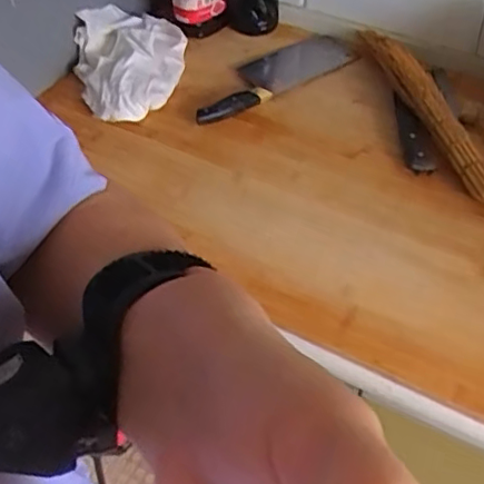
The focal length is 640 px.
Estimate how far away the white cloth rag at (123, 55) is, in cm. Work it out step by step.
Edges: (113, 4), (113, 122)
Real span ≈ 17.4 cm
Span in the image = 122 - 4 = 118 px
Distance from the camera = focal length * real span / span in the image = 640 * 17.4 / 118 = 94.4 cm
